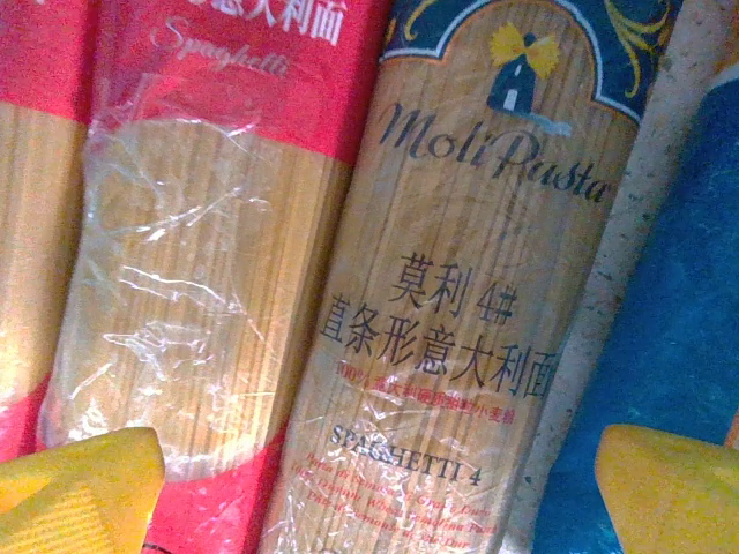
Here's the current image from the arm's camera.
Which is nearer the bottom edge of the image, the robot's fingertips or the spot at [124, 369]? the robot's fingertips
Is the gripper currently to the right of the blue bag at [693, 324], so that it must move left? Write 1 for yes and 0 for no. 0
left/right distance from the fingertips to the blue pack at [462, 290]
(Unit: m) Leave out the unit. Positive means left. -0.023
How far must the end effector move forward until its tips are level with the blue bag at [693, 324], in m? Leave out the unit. 0.033
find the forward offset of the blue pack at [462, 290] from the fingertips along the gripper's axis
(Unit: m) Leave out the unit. 0.042
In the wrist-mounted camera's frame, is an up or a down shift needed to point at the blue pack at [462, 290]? up
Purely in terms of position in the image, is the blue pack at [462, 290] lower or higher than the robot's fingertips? higher
